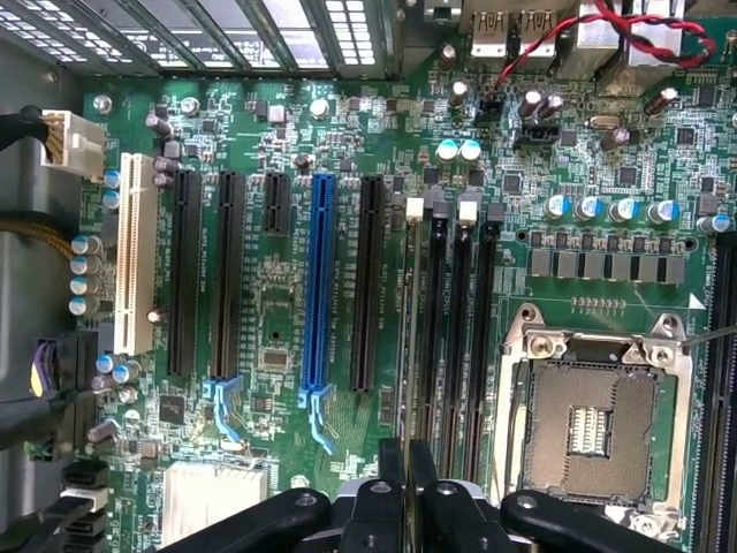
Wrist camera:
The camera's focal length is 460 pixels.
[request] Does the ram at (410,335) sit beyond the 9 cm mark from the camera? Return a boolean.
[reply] True
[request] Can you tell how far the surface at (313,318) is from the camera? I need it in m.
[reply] About 0.193 m
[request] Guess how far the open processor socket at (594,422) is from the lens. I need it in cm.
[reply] About 18.8 cm
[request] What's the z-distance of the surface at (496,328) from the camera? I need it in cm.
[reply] About 19.2 cm
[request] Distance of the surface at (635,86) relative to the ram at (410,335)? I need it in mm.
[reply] About 133 mm
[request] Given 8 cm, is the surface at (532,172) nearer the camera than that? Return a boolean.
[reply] False
